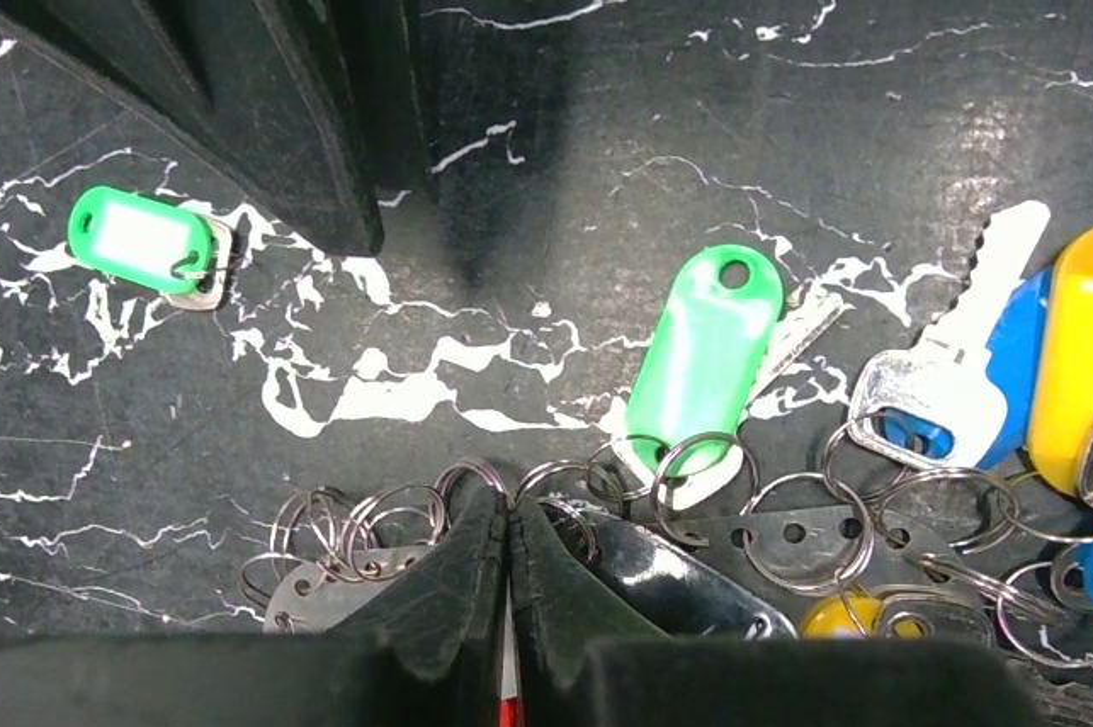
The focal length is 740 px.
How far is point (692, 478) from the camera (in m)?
0.148
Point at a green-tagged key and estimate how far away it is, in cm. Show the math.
Pixel: (724, 301)
Endpoints: (670, 447), (746, 248)
Apparent size = sqrt((746 - 670)^2 + (447 - 248)^2) = 213 px
Physical size: about 4.3 cm
Depth = focal length * physical size / apparent size = 740 * 4.3 / 213 = 14.9 cm
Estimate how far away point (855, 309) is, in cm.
14.3
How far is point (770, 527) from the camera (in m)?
0.145
